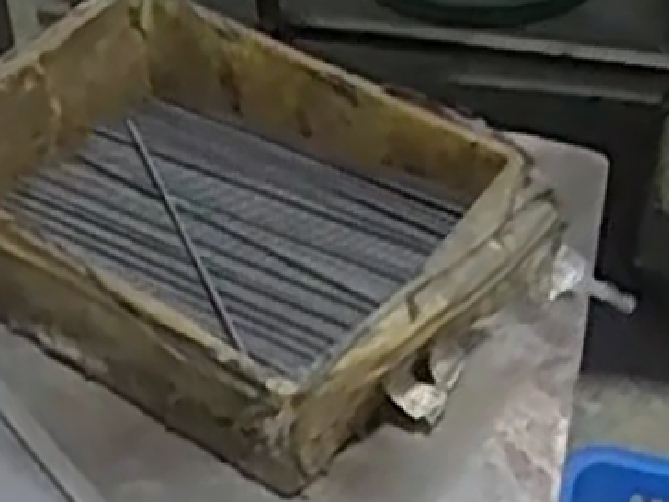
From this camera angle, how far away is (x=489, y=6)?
6.746 feet

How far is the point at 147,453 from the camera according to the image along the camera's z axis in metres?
0.604

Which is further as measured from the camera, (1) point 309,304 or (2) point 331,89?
(2) point 331,89

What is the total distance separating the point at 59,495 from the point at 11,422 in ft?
0.147

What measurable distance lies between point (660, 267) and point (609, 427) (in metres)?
0.214

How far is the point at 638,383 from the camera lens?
1579 millimetres

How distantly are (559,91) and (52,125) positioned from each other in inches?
47.90

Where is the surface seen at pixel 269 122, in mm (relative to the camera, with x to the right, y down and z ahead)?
(-32, -64, 713)

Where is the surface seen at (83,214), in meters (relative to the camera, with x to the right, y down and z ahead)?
(-0.114, -0.017, 0.650)

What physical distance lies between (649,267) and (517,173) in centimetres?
103.9

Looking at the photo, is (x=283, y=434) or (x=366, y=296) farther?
(x=366, y=296)

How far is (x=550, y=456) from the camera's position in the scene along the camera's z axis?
608mm

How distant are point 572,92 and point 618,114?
0.066 m

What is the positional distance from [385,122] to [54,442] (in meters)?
0.208

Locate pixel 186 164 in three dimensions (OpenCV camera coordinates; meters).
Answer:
(-0.070, -0.041, 0.681)

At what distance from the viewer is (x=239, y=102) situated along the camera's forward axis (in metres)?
0.717

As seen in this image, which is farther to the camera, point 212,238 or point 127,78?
point 127,78

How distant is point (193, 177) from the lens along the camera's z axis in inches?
26.50

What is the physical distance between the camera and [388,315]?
56.1 centimetres

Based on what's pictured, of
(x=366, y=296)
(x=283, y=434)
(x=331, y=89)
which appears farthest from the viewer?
(x=331, y=89)

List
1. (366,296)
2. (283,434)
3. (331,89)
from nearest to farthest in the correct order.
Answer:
1. (283,434)
2. (366,296)
3. (331,89)

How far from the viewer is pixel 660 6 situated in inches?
74.33

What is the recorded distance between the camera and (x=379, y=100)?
65.8 cm
